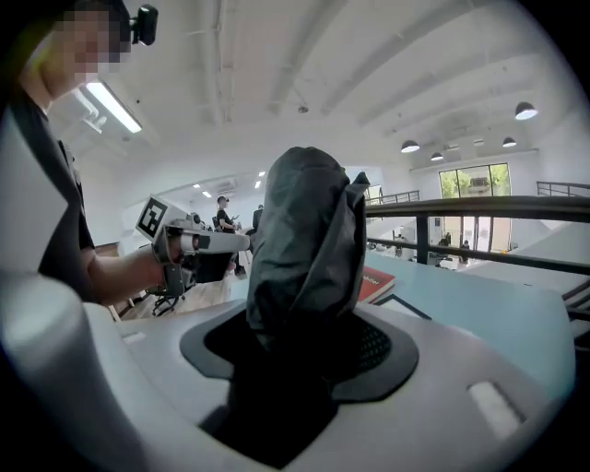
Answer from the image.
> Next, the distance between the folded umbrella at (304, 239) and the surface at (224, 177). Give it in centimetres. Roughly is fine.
~326 centimetres
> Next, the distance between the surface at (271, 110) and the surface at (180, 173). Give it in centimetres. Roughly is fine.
~249 centimetres
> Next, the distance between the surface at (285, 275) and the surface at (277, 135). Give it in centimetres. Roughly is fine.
~373 centimetres
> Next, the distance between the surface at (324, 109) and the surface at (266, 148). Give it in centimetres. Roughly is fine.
~201 centimetres
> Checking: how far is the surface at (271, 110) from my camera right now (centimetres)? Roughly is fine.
~261 centimetres
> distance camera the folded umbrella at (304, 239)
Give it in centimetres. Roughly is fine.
~9 centimetres
